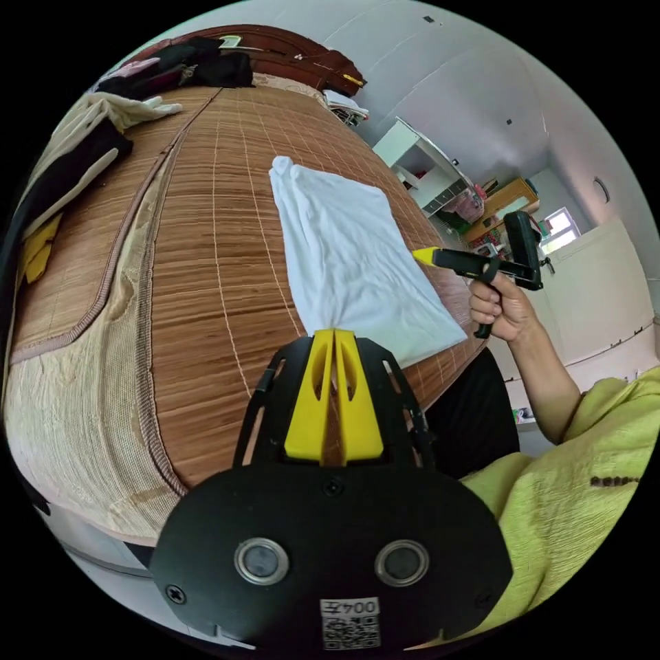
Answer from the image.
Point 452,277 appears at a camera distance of 17.8 in.
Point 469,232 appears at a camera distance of 116.8 in.
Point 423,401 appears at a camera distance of 8.4 in.
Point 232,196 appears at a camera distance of 7.9 in.
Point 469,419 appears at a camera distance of 12.8 in.
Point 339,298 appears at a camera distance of 8.2 in.
